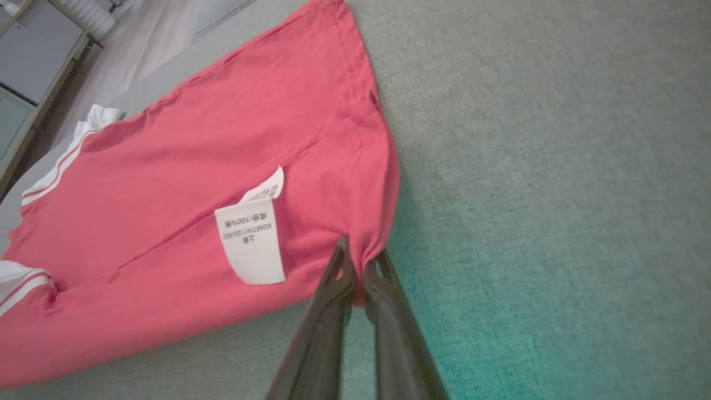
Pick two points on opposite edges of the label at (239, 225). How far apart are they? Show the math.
Physical size ≈ 2.4 cm
Endpoints: (218, 226), (276, 225)
Apparent size = √((276 − 218)² + (226 − 225)²) = 58 px
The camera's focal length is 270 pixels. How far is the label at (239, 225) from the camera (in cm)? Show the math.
Distance = focal length × physical size ÷ apparent size = 270 × 2.4 ÷ 58 = 11.2 cm
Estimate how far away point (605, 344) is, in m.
0.093
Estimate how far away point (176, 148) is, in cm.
20.0
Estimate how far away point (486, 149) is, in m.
0.127
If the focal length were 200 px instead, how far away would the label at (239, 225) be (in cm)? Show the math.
Distance = focal length × physical size ÷ apparent size = 200 × 2.4 ÷ 58 = 8.3 cm
